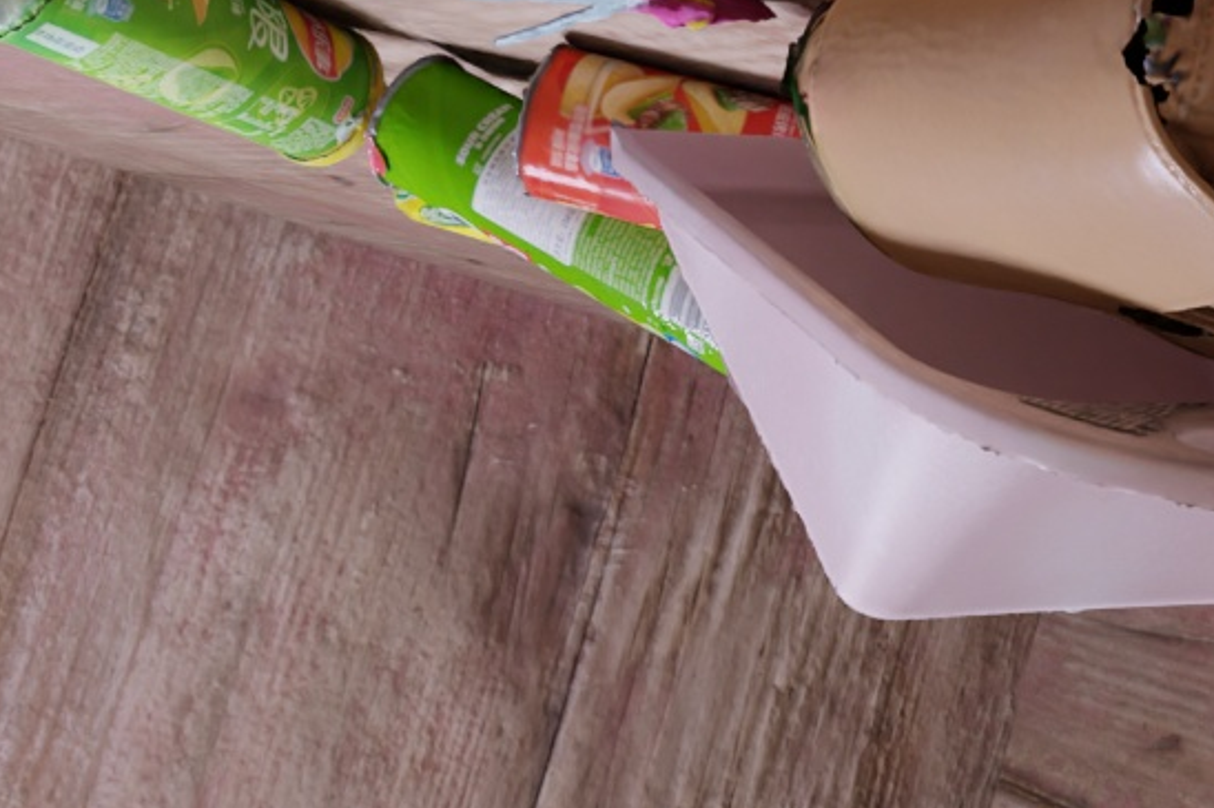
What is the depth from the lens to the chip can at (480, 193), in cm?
94.9
